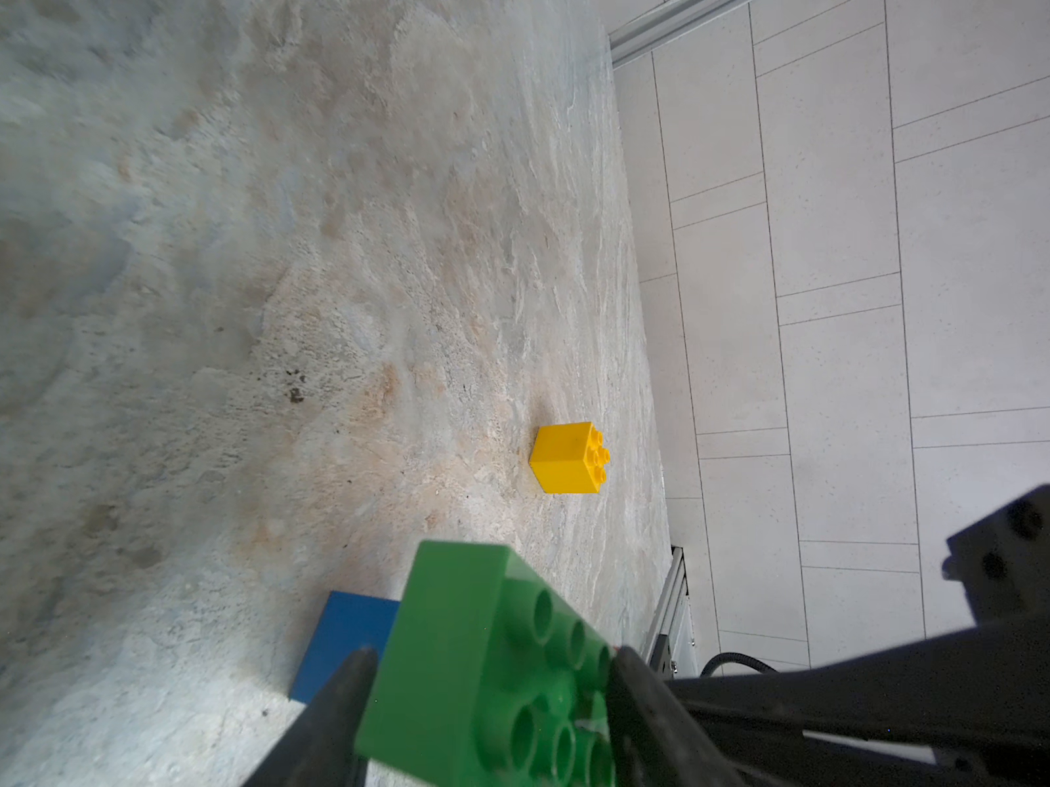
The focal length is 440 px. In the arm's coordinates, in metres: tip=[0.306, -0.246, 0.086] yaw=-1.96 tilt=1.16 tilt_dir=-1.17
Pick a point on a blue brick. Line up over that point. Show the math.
Blue brick: at (344, 633)
Spot straight below the gripper: (492, 662)
Offset right in the picture ≈ 0.012 m (measured in the arm's xy plane; from this camera angle, the point appears left of the landing spot)
Offset up in the picture ≈ -0.003 m
Picture right, in the arm's axes = (cos(yaw), sin(yaw)) = (cos(-1.96), sin(-1.96)) = (-0.379, -0.925)
Picture up, in the arm's axes = (-sin(yaw), cos(yaw)) = (0.925, -0.379)
Move = offset right * picture right + offset up * picture up = 0.012 * (-0.379, -0.925) + (-0.003) * (0.925, -0.379) = (-0.007, -0.010) m
New position = tip + move = (0.306, -0.246) + (-0.007, -0.010) = (0.299, -0.256) m
Distance to move = sqrt((-0.007)^2 + (-0.010)^2) = 0.012 m
Lined up to begin with (within 0.02 m)? 0.012 < 0.02, so yes
